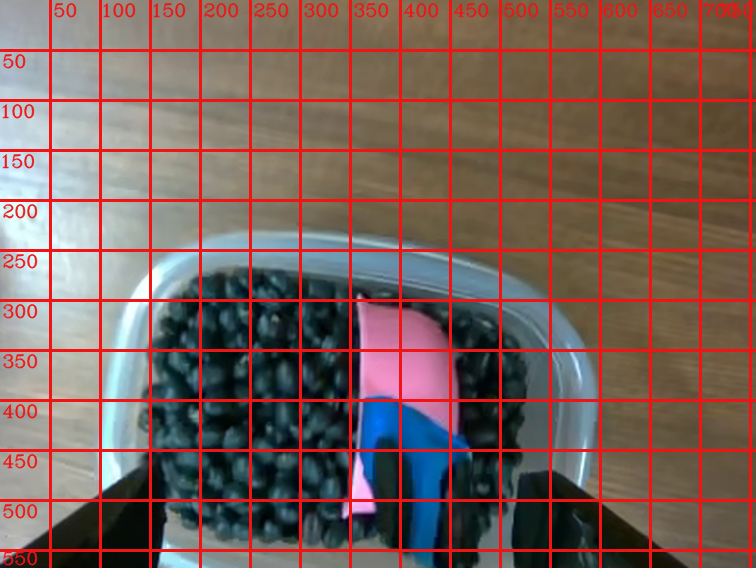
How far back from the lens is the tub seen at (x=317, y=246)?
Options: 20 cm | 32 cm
20 cm
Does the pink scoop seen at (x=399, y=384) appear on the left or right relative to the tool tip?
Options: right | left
right
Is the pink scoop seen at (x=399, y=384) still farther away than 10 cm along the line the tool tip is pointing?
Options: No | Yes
No
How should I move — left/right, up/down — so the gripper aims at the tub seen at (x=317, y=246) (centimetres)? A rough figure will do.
1 cm to the left; 0 cm up
